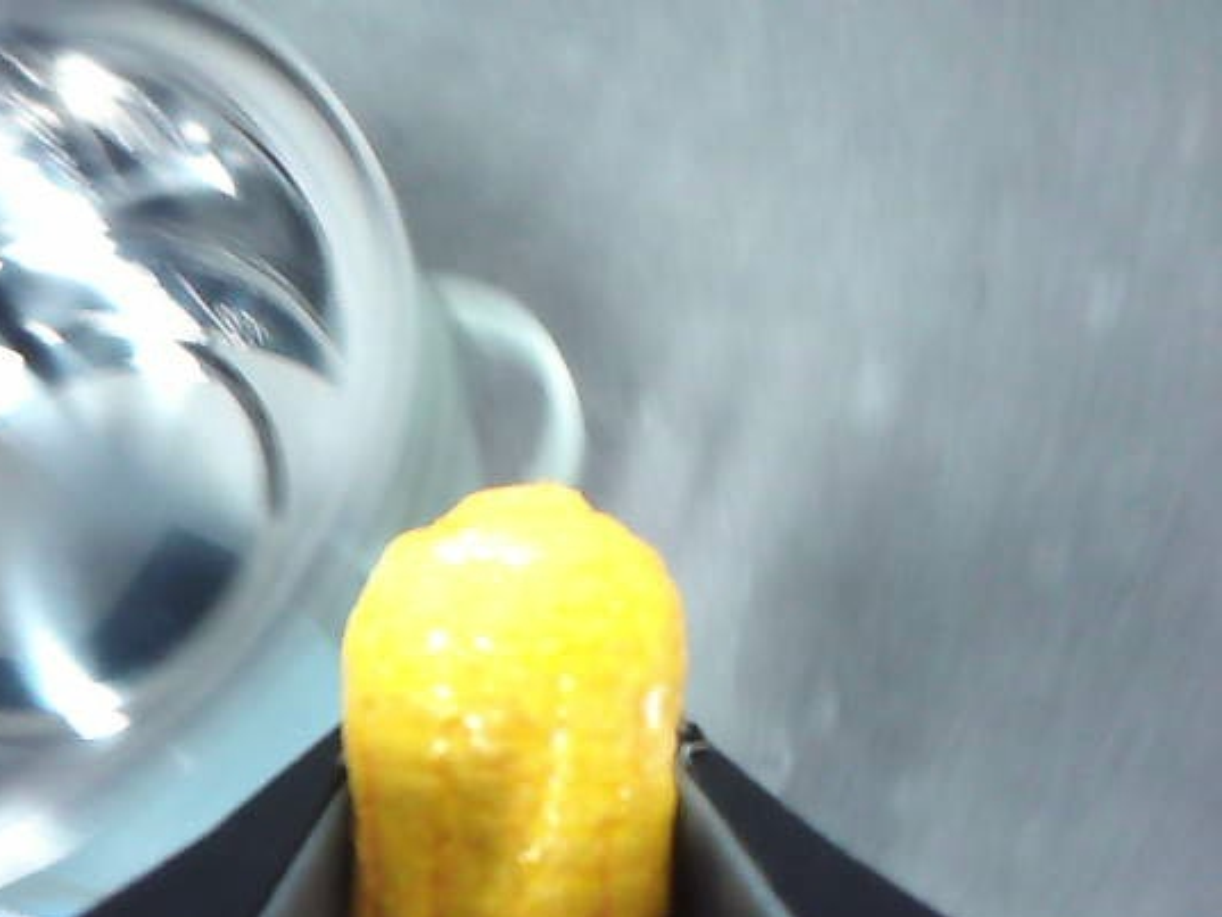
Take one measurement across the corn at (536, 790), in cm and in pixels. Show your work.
Actual size ≈ 3.2 cm
Opposite edges: (350, 786), (673, 793)
Apparent size = √((673 − 350)² + (793 − 786)²) = 323 px
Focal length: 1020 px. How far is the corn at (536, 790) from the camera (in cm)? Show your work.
Distance from the camera = focal length × actual size ÷ apparent size = 1020 × 3.2 ÷ 323 = 10.1 cm
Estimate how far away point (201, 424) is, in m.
0.309
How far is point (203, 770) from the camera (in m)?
0.193
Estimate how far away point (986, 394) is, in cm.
34.6
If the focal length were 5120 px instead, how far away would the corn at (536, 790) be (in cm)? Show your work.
Distance from the camera = focal length × actual size ÷ apparent size = 5120 × 3.2 ÷ 323 = 50.7 cm
